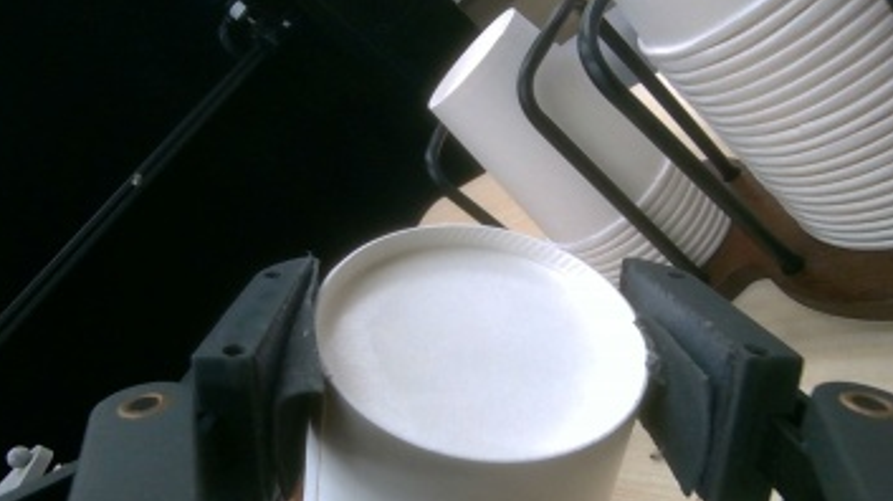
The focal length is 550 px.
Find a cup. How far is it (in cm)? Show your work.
Location: (484, 373)
Edge pixels: (325, 393), (643, 393)
Apparent size = 643 - 325 = 318 px
Real size ≈ 4.6 cm
Distance = focal length · real size / apparent size = 550 · 4.6 / 318 = 8.0 cm
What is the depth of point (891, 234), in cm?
17.2
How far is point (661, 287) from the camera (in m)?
0.090
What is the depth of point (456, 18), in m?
1.278
